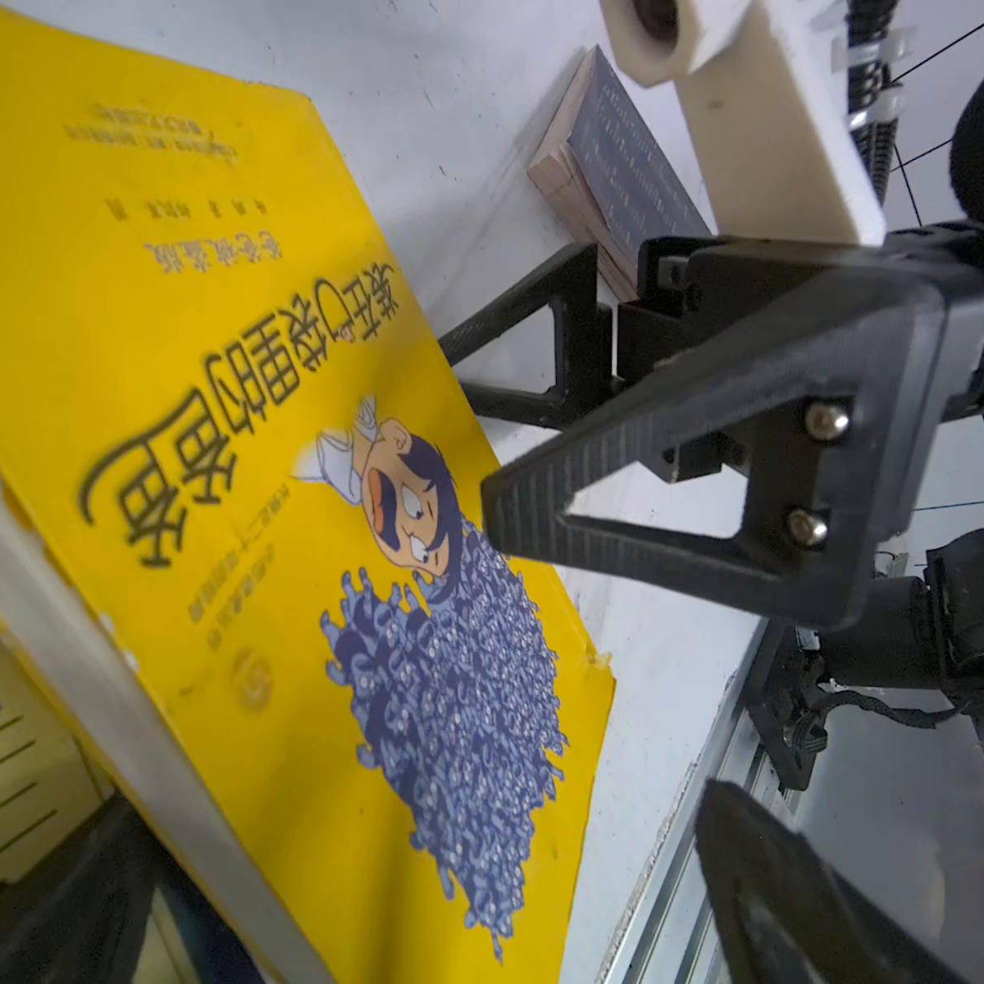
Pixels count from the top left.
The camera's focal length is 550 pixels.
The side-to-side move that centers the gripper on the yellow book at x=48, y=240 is 5.3 centimetres to the left.
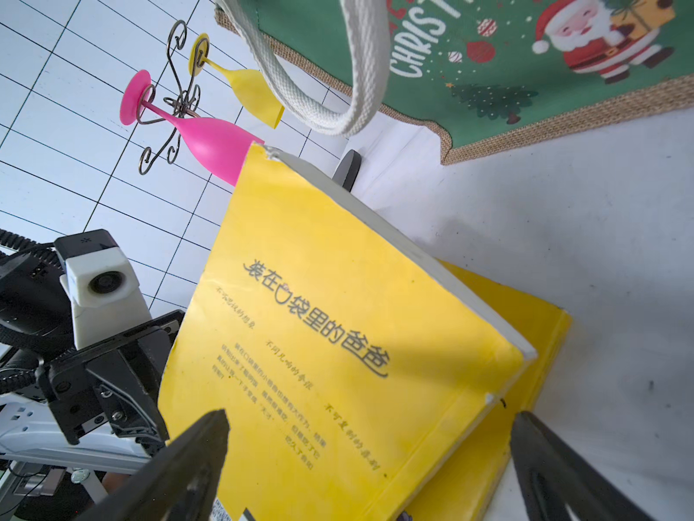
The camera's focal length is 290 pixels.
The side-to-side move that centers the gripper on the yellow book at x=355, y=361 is 0.6 centimetres to the left.
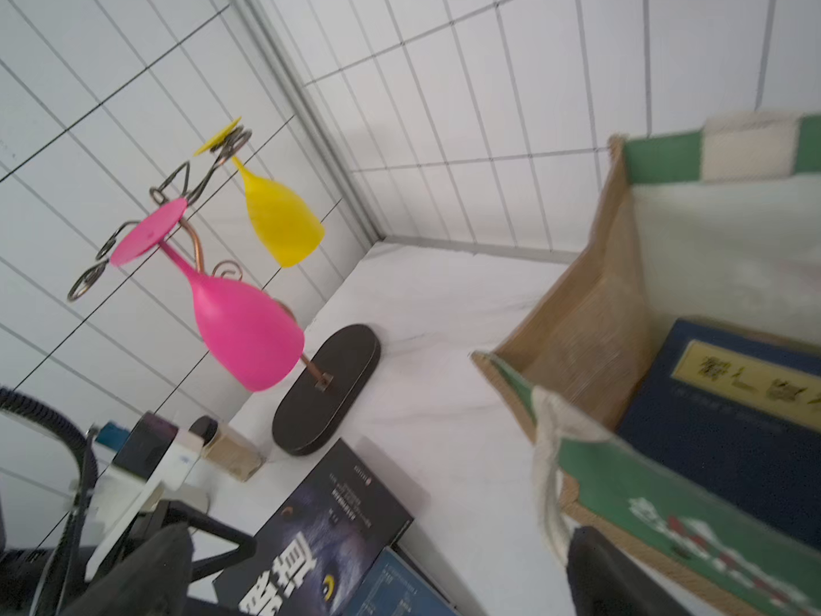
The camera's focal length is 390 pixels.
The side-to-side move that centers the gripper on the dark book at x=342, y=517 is 4.1 centimetres to the left.
